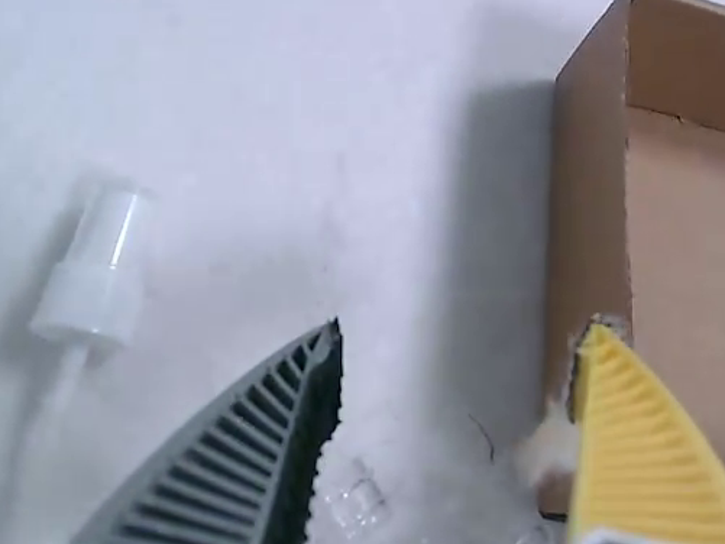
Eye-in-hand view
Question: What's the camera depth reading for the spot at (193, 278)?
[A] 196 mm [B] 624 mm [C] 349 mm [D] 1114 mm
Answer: A

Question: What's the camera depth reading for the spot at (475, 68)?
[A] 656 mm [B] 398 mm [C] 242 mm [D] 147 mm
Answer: C

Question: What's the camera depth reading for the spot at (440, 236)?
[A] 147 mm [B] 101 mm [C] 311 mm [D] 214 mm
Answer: D

